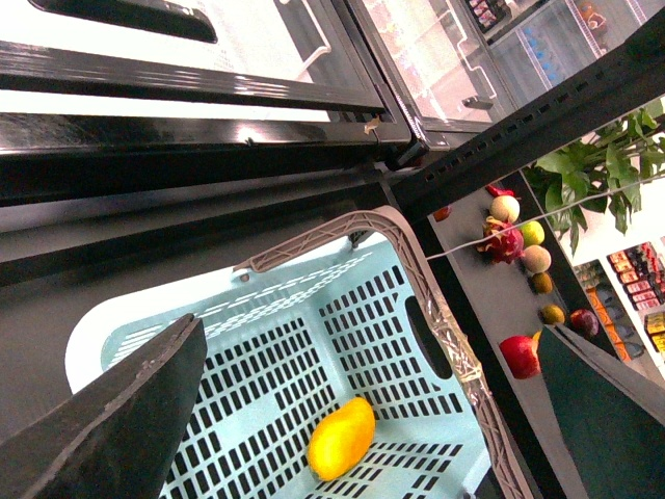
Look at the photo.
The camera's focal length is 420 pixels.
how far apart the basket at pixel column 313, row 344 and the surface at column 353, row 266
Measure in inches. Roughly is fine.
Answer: 5
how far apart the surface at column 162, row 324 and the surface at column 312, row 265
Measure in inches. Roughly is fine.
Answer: 6
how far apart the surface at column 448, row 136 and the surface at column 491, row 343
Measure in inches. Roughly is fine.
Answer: 17
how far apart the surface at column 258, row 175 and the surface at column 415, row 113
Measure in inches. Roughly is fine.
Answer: 15
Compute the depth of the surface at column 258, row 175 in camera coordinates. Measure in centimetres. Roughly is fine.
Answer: 54
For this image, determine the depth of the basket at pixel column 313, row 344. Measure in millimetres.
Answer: 594
